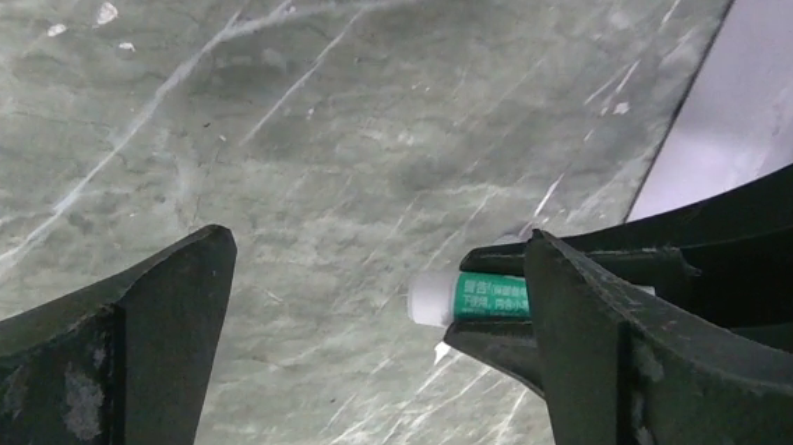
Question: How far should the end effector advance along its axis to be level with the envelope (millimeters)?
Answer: 151 millimetres.

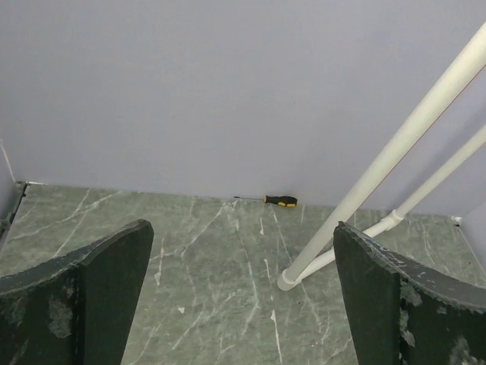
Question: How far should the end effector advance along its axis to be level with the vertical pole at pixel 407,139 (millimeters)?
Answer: 198 millimetres.

